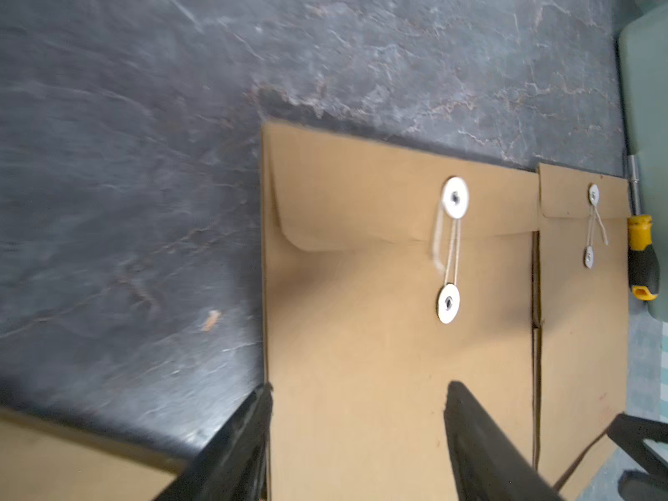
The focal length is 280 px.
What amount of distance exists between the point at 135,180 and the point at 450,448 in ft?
0.473

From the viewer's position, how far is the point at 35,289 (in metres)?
0.104

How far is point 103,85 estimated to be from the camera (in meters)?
0.109

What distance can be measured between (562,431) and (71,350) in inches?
15.76

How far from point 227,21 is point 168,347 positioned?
13.3 cm

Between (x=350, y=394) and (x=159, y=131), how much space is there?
0.147 metres

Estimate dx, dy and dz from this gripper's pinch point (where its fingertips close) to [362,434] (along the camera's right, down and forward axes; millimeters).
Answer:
(8, 49, 63)

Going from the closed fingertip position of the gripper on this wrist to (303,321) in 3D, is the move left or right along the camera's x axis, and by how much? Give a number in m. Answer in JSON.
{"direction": "left", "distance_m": 0.023}

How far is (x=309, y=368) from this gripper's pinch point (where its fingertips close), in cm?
5.2

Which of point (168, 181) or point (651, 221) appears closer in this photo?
point (168, 181)

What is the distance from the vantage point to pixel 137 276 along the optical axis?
0.116 metres

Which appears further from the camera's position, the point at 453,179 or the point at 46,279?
the point at 453,179

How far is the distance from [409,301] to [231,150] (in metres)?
0.124

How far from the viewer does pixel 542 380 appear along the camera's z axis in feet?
0.836

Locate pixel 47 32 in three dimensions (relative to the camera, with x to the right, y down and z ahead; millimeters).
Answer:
(-96, -69, 102)

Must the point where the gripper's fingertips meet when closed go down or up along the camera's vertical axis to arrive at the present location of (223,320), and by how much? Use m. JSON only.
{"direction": "up", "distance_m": 0.019}

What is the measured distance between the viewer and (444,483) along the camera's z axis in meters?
0.195

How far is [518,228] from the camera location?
0.730 ft

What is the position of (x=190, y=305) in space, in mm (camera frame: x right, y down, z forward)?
(-60, 21, 125)

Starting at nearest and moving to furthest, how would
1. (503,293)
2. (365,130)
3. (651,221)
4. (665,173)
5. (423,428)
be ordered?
(365,130), (423,428), (503,293), (665,173), (651,221)

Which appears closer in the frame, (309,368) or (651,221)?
(309,368)

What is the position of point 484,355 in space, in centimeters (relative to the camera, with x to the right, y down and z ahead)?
(11.9, 7.6, 21.1)

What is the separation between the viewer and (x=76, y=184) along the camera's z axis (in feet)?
0.351

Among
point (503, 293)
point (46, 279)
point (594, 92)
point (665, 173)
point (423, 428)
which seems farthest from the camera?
point (665, 173)

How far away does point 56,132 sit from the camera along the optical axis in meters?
0.104

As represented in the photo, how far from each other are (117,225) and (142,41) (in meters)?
0.067

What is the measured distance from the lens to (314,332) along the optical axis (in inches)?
5.66
